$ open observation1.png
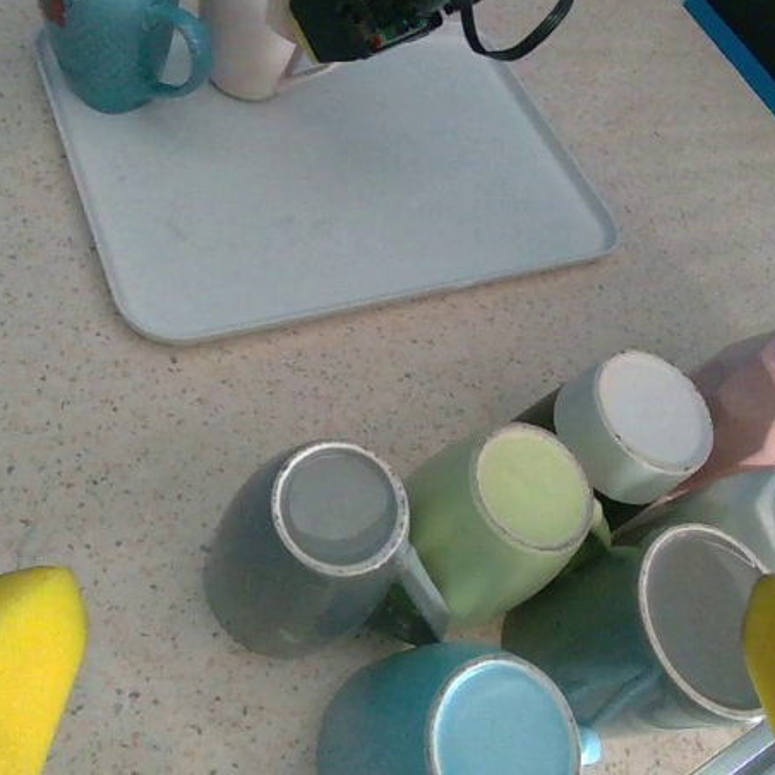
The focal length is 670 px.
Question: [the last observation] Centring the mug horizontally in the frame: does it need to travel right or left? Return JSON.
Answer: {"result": "right"}

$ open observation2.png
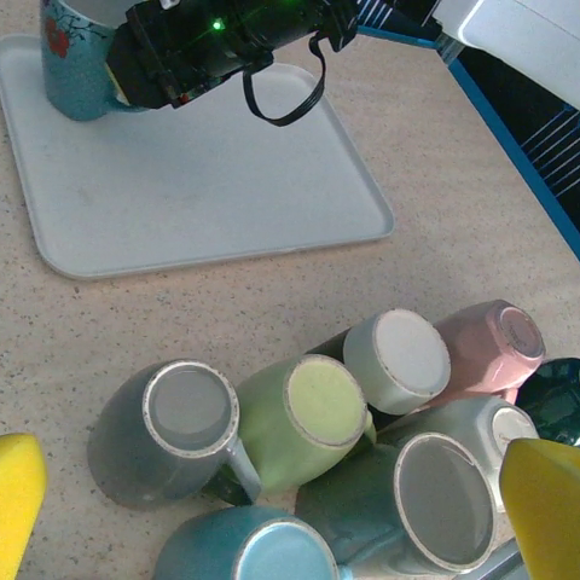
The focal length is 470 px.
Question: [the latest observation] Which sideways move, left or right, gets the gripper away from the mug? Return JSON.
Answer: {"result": "right"}

